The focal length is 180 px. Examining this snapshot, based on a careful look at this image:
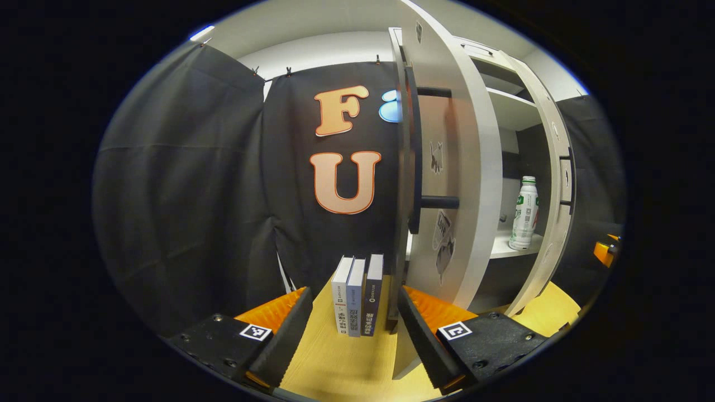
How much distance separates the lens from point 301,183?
81.9 cm

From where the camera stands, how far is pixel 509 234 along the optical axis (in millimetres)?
417

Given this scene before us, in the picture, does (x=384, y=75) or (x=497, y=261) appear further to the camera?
(x=384, y=75)

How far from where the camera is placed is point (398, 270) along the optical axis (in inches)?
13.76

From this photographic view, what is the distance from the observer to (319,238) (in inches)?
33.17

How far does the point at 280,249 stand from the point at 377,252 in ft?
1.622

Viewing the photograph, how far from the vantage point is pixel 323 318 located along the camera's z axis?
0.494 meters

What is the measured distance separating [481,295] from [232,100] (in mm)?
1274

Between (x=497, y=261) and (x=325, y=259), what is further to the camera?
(x=325, y=259)

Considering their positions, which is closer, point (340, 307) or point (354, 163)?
point (340, 307)

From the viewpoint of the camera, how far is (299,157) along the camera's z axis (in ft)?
2.623

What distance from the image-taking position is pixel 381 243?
0.800 metres

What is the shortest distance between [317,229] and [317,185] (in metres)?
0.239

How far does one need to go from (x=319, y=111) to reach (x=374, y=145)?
343 millimetres

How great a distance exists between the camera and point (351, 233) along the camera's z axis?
816 mm

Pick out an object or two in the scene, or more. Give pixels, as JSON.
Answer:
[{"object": "bottle", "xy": [524, 213]}]

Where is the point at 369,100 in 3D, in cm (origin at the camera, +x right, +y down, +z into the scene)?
(6.0, -56.0, 71.7)

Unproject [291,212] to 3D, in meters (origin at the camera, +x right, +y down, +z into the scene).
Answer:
(-0.316, 0.047, 0.826)
